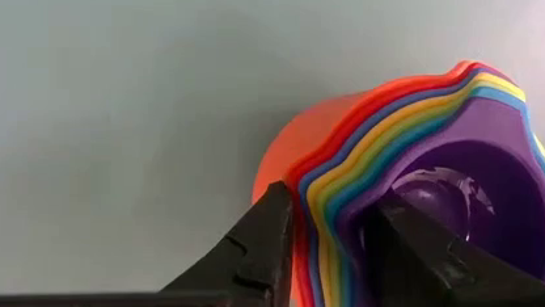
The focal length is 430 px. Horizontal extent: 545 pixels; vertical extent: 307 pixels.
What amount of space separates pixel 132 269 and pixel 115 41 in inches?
3.31

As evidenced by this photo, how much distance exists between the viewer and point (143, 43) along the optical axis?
155 millimetres

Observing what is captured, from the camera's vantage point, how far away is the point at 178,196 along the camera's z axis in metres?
0.166

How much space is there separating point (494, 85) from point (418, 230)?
0.152ft

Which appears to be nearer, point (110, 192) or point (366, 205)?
point (366, 205)

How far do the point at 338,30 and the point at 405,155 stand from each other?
9.4cm

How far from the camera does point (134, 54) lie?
0.507 ft

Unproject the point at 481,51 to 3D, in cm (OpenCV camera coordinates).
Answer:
(9.7, -4.7, 19.2)

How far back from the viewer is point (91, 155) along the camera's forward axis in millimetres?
156

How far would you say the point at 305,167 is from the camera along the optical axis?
100 mm

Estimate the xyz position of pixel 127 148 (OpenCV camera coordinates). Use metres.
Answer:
(-0.052, -0.002, 0.159)

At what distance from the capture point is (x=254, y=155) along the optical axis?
0.172 m

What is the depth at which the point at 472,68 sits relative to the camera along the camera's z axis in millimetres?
103

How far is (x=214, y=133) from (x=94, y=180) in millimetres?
46

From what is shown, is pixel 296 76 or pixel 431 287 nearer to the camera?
pixel 431 287

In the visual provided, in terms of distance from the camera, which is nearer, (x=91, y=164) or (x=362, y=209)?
(x=362, y=209)

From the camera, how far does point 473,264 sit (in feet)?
0.215
